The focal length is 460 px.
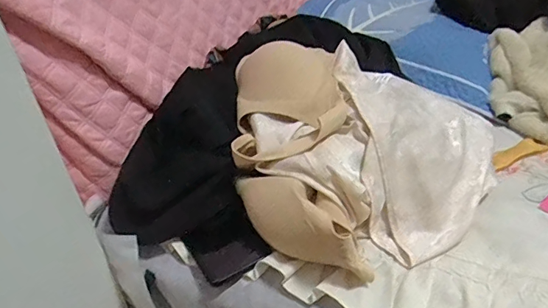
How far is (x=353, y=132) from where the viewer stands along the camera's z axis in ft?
1.714

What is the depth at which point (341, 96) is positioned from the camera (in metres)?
0.551

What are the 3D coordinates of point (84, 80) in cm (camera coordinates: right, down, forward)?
(-23.0, -8.9, 56.0)

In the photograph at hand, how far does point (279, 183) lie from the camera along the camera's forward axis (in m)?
0.472

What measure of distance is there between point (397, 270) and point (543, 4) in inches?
26.40

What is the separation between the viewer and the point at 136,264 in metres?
0.530

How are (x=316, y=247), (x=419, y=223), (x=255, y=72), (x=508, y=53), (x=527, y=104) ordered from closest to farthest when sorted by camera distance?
(x=316, y=247) → (x=419, y=223) → (x=255, y=72) → (x=527, y=104) → (x=508, y=53)

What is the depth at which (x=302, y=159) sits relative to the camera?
0.485 meters

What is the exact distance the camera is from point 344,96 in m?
0.554

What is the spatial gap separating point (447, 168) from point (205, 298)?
0.306 m

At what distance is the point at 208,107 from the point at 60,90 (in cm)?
18.5

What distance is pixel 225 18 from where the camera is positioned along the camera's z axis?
0.797 meters

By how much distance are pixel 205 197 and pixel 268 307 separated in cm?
15.4

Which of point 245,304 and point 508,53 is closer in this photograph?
point 245,304

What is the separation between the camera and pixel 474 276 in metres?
0.464

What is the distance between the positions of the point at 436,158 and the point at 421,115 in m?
0.059

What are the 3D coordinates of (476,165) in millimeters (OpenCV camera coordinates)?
(236, 13, 536)

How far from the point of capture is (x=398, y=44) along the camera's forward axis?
30.64 inches

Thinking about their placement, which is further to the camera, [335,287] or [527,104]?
[527,104]

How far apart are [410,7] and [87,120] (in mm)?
637

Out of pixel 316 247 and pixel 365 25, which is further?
pixel 365 25

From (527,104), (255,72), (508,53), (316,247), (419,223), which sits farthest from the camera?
(508,53)

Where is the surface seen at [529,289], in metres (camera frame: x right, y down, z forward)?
(0.246, 0.131, 0.443)
